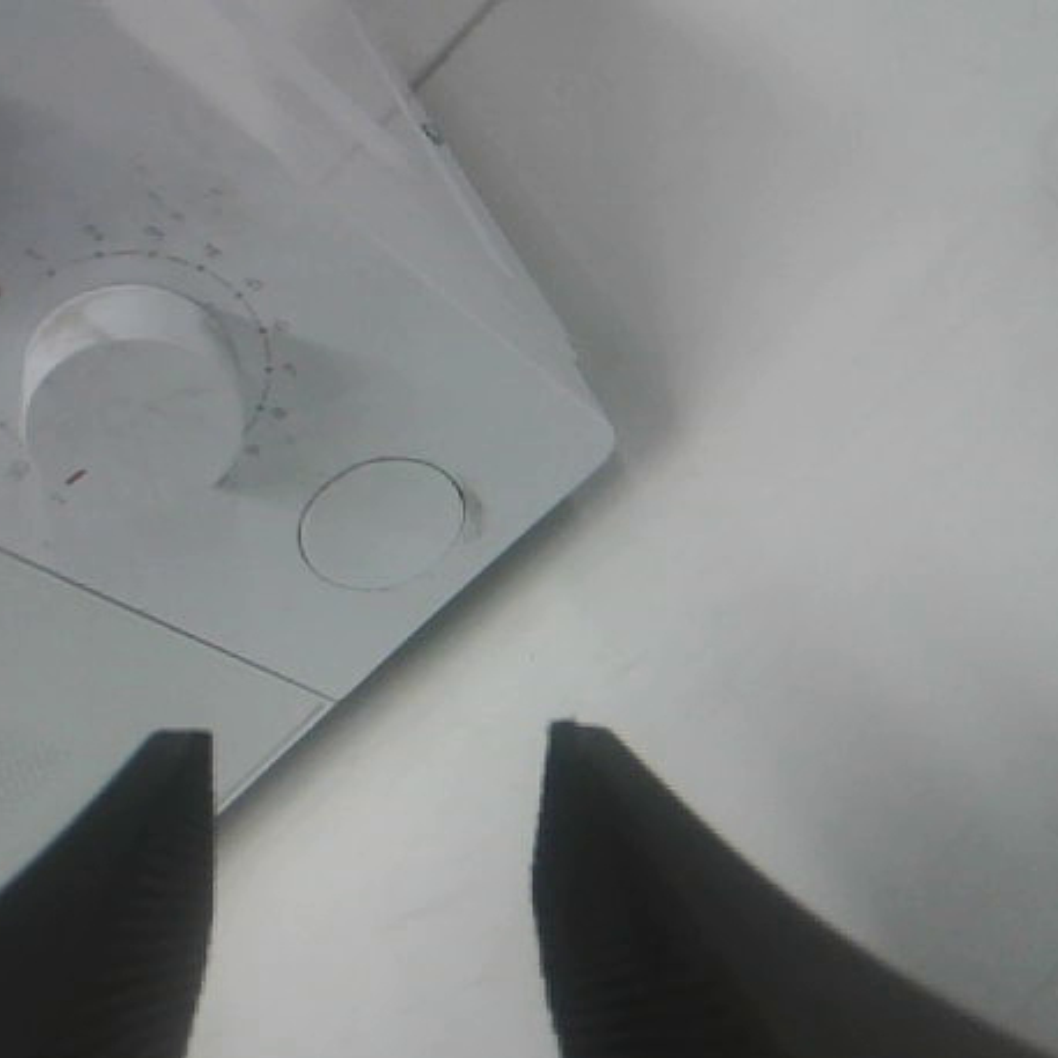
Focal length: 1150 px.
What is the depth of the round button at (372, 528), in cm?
23.6
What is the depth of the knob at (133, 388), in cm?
18.1
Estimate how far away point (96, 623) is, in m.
0.24
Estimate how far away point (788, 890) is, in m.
0.19
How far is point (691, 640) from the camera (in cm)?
22.5
